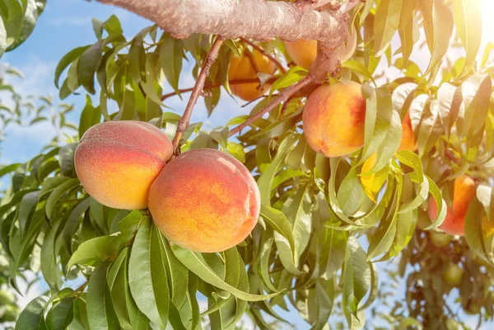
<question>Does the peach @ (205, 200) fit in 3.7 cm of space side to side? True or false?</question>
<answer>False</answer>
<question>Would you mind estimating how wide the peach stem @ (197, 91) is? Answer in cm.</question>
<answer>0.6</answer>
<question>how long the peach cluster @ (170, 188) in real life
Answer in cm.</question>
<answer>12.7</answer>
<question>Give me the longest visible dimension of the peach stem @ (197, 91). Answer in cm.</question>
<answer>9.3</answer>
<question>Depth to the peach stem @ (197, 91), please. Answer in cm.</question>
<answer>54.0</answer>
